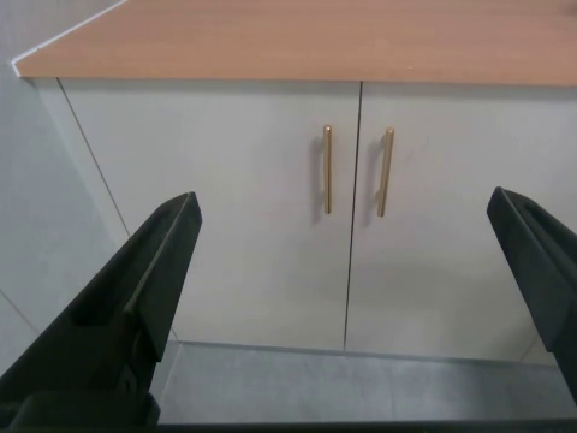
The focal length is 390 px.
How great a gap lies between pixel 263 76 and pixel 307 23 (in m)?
0.209

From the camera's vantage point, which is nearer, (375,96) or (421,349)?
(375,96)

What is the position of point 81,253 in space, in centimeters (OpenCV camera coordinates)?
(-32.3, 5.8, 62.8)

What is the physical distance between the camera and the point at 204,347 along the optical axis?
3.330 feet

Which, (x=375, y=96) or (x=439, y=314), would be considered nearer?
(x=375, y=96)

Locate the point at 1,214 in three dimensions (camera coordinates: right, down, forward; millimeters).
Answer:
(-343, -2, 488)

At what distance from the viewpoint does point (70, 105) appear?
530 mm

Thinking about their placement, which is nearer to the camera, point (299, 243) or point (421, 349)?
point (299, 243)

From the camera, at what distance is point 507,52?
1.537 feet

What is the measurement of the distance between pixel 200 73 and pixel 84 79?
15.4 centimetres

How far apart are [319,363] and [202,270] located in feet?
1.394

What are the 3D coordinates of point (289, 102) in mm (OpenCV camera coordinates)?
(1, -138, 479)

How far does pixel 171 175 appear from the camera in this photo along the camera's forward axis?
58.2cm

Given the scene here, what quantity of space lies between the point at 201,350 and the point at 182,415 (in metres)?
0.157

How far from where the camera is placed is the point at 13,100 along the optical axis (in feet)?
1.618

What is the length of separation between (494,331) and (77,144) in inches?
31.57

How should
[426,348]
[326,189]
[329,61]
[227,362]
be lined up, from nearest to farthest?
[329,61], [326,189], [426,348], [227,362]

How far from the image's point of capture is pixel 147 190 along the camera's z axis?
0.611m

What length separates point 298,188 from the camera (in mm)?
567

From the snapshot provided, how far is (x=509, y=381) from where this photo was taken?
879 millimetres

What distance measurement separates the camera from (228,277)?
2.391ft

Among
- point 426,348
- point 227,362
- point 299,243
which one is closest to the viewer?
point 299,243

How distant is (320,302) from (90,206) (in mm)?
433
